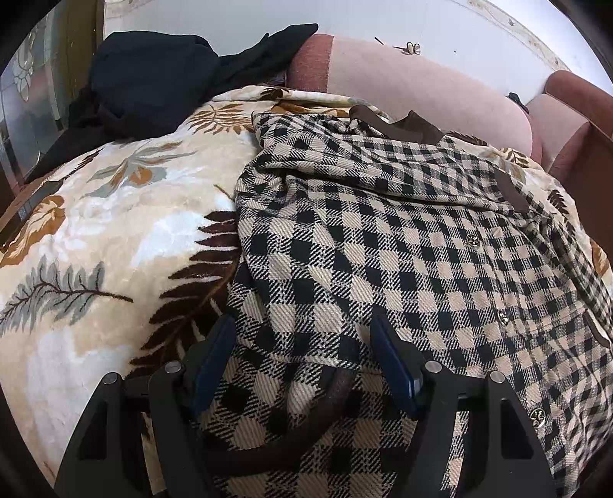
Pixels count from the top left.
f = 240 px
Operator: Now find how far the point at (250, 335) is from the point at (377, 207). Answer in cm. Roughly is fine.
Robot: ~14cm
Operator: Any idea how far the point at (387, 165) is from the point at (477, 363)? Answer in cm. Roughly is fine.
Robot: About 19cm apart.
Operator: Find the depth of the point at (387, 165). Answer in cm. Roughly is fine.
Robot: 22cm or so.
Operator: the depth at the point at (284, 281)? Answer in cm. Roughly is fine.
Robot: Its depth is about 13cm.
